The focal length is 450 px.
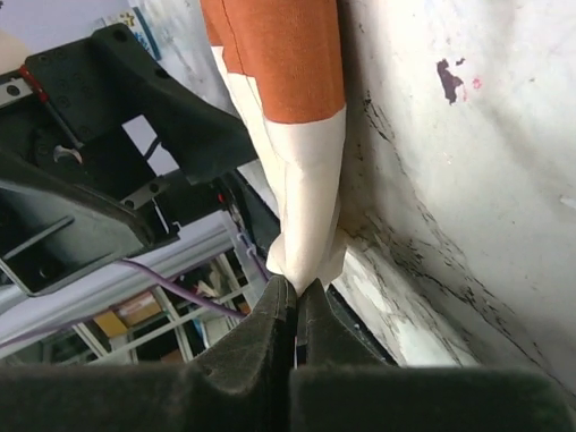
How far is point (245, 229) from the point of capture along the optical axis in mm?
461

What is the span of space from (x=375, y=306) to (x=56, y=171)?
6.95 inches

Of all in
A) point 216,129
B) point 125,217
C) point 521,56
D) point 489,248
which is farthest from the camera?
point 216,129

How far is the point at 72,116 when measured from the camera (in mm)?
246

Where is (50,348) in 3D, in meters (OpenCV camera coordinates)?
(-1.562, 0.875, 2.992)

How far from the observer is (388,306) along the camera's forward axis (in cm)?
16.8

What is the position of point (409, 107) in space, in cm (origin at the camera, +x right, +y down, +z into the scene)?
(2.6, -2.3, 9.3)

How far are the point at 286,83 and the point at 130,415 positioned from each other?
8.0 cm

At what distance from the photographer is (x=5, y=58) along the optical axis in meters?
0.244

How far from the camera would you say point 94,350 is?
295.4 cm

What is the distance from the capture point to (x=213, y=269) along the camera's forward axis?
287.8 cm

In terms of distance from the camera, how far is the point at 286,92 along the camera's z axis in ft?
0.326

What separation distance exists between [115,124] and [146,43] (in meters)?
0.319

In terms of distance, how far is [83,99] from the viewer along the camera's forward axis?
25.3 centimetres

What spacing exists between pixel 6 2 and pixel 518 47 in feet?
2.413

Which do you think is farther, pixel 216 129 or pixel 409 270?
pixel 216 129

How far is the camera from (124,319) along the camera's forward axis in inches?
113.17

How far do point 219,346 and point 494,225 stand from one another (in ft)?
0.191

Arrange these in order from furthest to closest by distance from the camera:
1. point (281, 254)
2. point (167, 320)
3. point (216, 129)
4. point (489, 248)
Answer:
point (167, 320), point (216, 129), point (281, 254), point (489, 248)

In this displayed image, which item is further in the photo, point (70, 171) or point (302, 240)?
point (70, 171)

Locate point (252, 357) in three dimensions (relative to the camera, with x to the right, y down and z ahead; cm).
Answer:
(-0.6, 2.5, 7.9)

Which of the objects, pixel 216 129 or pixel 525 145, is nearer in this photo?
pixel 525 145

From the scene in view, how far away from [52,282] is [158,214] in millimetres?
273
